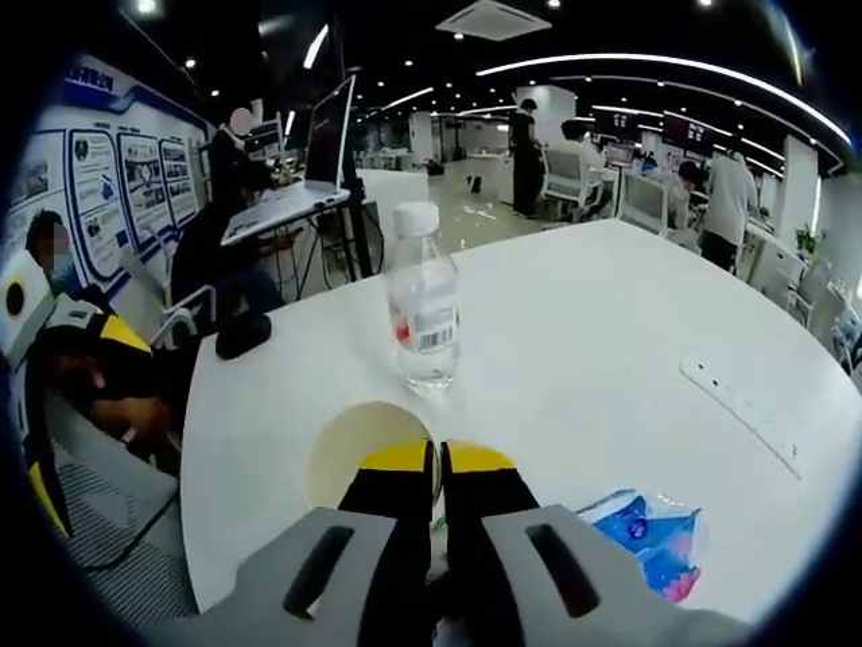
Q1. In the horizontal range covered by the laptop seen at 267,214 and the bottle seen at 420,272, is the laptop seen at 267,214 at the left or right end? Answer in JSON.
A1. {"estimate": "left"}

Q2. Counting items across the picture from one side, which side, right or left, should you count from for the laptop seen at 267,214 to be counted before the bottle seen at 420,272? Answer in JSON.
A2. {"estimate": "left"}

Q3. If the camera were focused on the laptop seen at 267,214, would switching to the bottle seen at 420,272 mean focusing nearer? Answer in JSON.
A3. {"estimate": "yes"}

